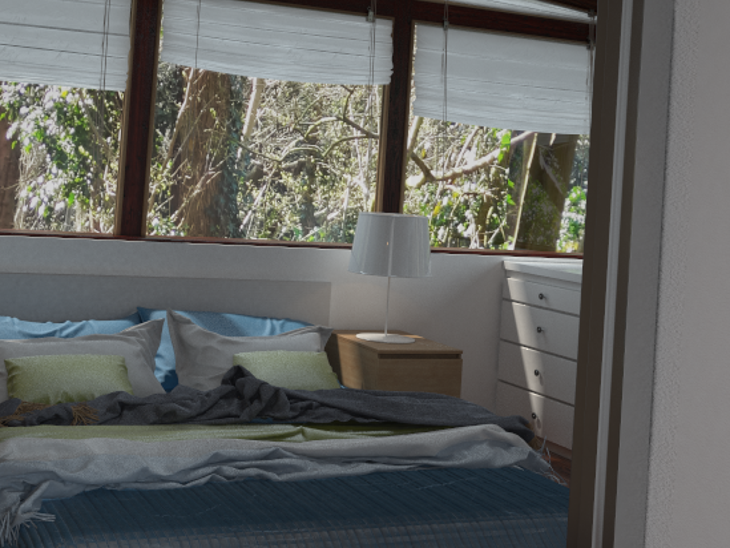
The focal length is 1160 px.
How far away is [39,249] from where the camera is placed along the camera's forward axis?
511cm

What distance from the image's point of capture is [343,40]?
5.78 m

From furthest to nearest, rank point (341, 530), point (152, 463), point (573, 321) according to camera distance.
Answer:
point (573, 321) > point (152, 463) > point (341, 530)

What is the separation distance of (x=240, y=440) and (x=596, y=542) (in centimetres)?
237

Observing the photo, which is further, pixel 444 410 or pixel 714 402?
pixel 444 410

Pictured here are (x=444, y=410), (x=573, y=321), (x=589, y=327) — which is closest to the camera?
(x=589, y=327)

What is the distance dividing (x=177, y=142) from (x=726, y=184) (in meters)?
4.32

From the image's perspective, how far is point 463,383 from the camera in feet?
20.2

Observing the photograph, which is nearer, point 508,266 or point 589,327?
point 589,327

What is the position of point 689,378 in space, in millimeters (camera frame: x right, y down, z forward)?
(394, 123, 1466)

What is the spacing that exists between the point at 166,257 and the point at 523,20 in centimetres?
238

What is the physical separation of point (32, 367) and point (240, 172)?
64.0 inches

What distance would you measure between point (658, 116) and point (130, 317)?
13.1 ft

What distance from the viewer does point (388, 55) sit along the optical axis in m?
5.88

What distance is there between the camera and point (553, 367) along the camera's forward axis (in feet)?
19.0

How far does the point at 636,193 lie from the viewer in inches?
58.3

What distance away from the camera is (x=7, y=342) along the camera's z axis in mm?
4636

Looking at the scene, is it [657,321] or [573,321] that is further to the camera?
[573,321]

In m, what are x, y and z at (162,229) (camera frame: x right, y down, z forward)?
(-0.96, -0.21, 5.50)

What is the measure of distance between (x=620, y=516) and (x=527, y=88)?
16.3 feet

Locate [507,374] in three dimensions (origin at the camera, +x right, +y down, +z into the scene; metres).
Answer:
(0.73, 0.50, 6.14)

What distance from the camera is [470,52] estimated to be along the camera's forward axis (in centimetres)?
610

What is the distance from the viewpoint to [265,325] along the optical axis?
5420mm
